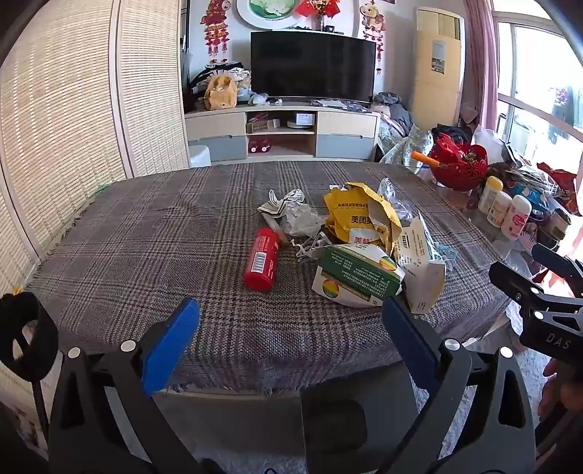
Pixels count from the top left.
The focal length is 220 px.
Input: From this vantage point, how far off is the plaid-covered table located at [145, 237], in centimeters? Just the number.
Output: 34
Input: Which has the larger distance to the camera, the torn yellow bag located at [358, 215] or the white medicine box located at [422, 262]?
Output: torn yellow bag
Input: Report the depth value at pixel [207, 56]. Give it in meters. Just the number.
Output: 1.42
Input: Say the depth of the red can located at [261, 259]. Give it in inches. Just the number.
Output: 10
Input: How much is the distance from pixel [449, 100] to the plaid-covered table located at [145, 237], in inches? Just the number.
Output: 86
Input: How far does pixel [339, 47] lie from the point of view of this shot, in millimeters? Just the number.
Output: 1371
